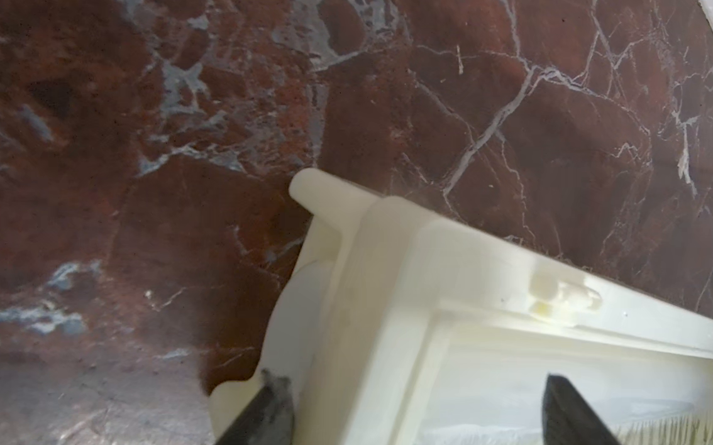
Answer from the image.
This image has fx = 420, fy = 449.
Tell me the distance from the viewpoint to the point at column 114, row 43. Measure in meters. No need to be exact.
0.12 meters

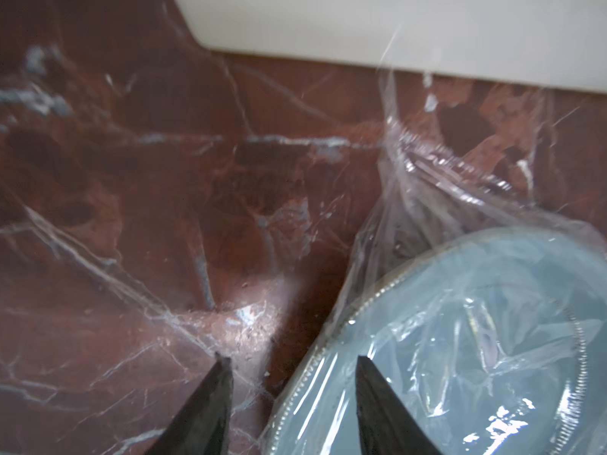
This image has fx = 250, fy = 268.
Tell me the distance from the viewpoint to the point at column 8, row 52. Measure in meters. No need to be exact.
0.08 meters

